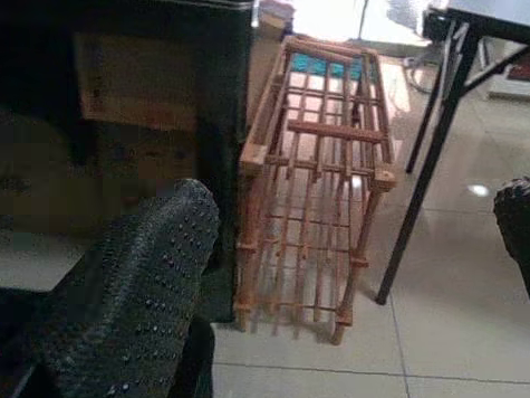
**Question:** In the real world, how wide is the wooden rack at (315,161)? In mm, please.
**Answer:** 223

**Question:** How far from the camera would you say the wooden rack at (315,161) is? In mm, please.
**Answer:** 719

